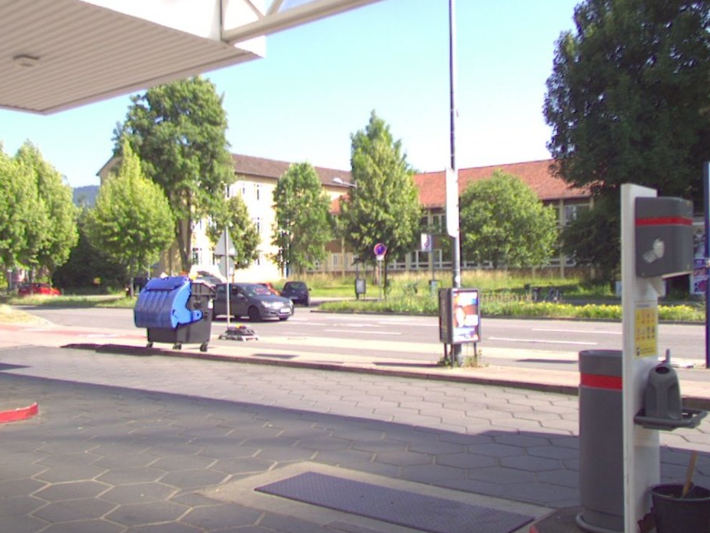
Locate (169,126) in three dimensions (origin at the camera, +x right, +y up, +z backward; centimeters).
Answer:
(-1736, 1269, -7057)

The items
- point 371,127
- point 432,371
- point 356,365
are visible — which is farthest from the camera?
point 371,127

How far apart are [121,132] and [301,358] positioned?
59465mm

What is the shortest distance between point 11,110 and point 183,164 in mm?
53129

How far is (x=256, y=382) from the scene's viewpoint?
11136 millimetres

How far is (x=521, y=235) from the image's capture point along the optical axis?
193ft

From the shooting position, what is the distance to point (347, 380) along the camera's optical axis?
36.4 ft

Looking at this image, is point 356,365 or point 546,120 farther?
point 546,120

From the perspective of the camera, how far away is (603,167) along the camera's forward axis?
40249mm

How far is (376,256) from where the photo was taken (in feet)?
131

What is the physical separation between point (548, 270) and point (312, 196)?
926 inches

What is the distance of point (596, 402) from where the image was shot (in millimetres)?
9353

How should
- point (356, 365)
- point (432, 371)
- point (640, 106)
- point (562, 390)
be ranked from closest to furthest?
point (562, 390)
point (432, 371)
point (356, 365)
point (640, 106)

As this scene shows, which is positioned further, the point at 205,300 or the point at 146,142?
the point at 146,142

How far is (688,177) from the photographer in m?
40.8

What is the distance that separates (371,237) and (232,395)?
30501 mm

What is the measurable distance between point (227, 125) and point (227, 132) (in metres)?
0.64

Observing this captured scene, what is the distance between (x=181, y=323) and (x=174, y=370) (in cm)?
211

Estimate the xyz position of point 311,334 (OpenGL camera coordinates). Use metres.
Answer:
(-1.45, -2.14, -24.79)

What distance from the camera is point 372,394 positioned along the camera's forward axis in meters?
9.86

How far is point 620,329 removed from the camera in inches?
964

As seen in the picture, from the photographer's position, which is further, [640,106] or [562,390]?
[640,106]

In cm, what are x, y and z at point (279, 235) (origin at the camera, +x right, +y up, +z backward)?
(-736, 288, -7356)
